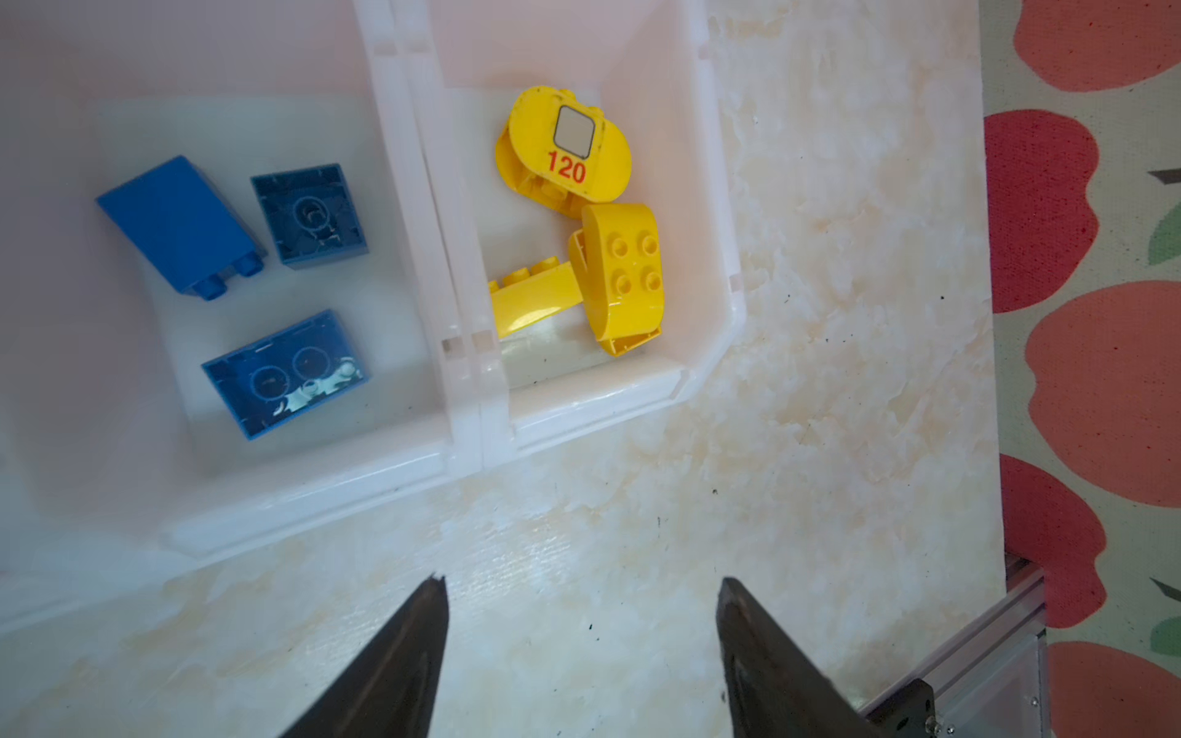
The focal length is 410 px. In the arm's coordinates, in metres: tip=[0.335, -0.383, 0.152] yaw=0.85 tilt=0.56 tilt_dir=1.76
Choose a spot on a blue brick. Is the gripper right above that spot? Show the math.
Blue brick: pixel (170, 211)
Where the gripper would land: (494, 473)
Offset right in the image: about -0.119 m
Offset up in the image: about 0.102 m
Image right, in the arm's axes = (cos(yaw), sin(yaw)) = (cos(0.85), sin(0.85)) = (0.660, 0.751)
Image up, in the arm's axes = (-sin(yaw), cos(yaw)) = (-0.751, 0.660)
Move = offset right * image right + offset up * image up = -0.119 * (0.660, 0.751) + 0.102 * (-0.751, 0.660) = (-0.155, -0.022) m
Goal = tip + move = (0.335, -0.383) + (-0.155, -0.022) = (0.180, -0.405) m
Distance to move = sqrt((-0.155)^2 + (-0.022)^2) = 0.157 m
Lined up (within 0.02 m)? 0.157 >= 0.02, so no
